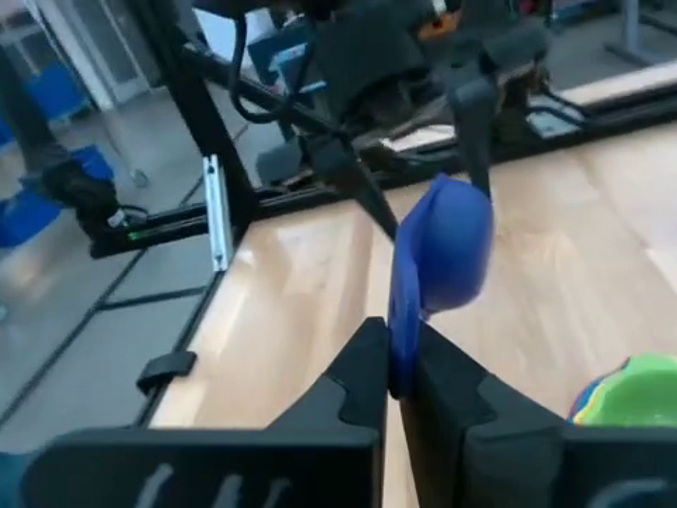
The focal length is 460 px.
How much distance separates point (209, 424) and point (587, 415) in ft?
0.897

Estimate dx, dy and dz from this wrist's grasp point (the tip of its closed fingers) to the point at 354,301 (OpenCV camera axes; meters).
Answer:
(0.004, 0.025, 0.316)

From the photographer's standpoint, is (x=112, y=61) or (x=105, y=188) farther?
(x=112, y=61)

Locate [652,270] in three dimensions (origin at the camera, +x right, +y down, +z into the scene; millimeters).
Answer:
(237, 12, 340)

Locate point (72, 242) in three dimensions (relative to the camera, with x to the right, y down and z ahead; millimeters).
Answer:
(-1934, -88, 3299)

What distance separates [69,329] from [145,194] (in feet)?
4.895

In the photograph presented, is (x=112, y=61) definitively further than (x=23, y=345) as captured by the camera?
Yes

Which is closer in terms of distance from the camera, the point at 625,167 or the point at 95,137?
the point at 625,167

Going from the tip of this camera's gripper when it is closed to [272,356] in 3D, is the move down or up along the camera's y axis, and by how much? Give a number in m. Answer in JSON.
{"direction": "down", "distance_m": 0.071}

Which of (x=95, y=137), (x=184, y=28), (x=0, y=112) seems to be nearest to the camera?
(x=184, y=28)

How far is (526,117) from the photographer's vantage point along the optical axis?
0.531 meters

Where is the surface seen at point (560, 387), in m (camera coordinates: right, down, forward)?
(0.142, 0.085, 0.288)

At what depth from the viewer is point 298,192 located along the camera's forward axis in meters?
0.619

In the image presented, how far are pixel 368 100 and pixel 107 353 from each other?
2045mm

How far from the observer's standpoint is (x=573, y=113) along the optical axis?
1.711 feet

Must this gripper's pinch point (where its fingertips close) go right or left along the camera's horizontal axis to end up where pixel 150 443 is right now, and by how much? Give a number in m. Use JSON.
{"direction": "left", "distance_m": 0.025}

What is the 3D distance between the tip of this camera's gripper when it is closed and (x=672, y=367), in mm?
176

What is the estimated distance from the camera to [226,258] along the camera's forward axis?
1.840 feet

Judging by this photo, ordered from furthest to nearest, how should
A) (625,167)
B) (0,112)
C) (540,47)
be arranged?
(0,112) > (625,167) > (540,47)

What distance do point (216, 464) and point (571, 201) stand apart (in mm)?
472

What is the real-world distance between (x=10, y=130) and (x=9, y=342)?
2.218m

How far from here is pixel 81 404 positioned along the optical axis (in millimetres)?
1730

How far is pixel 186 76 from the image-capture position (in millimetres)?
531

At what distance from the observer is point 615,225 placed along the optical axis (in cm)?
39.3

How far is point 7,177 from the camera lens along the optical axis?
3.240m

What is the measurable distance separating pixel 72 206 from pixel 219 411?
1.482ft

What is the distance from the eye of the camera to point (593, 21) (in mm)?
3325
